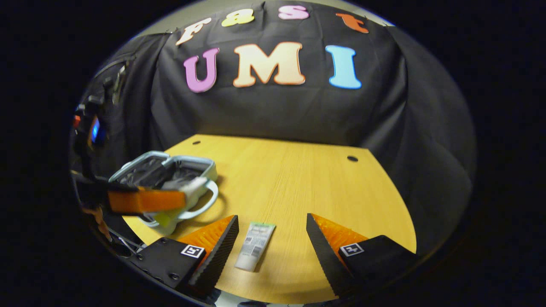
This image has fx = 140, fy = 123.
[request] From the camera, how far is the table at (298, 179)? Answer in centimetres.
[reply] About 44.0 cm
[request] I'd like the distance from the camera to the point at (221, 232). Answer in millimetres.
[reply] About 105 mm
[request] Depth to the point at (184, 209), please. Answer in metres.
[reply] About 0.245 m
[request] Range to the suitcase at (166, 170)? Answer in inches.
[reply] About 15.5 in
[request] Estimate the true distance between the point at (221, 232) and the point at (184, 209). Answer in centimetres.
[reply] About 21.7 cm
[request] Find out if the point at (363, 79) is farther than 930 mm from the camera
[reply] No
